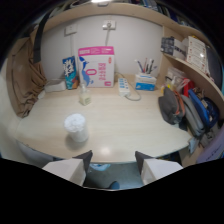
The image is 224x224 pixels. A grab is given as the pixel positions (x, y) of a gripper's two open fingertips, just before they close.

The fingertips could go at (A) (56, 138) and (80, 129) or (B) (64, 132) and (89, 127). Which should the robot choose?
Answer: B

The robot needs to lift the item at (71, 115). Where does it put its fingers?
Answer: [[64, 132], [88, 122]]

